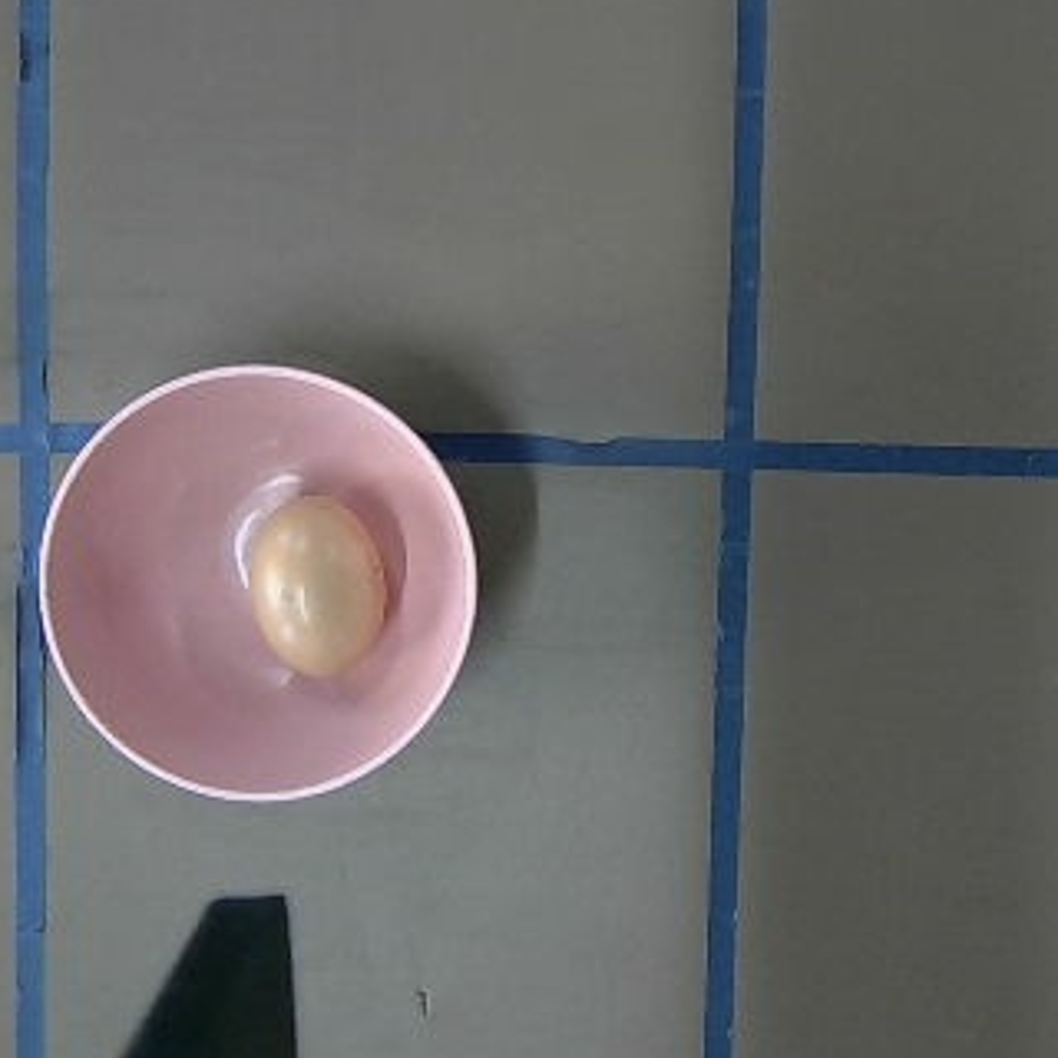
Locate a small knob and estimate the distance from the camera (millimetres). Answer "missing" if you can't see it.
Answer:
missing
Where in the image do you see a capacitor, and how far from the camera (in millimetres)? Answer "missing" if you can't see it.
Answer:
missing
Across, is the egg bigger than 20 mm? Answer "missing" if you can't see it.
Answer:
Yes
